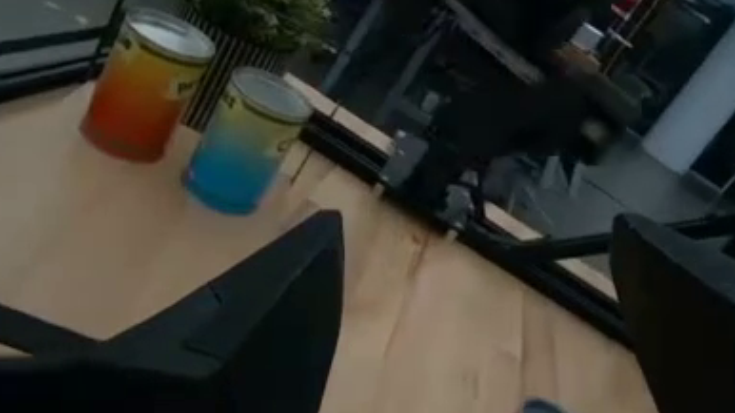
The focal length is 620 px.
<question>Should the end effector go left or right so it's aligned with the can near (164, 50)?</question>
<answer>Left</answer>
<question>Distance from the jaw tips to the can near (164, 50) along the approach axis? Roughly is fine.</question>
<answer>34cm</answer>
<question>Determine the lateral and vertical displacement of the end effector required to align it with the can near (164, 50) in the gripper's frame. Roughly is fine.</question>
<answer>Left: 20cm; down: 4cm</answer>
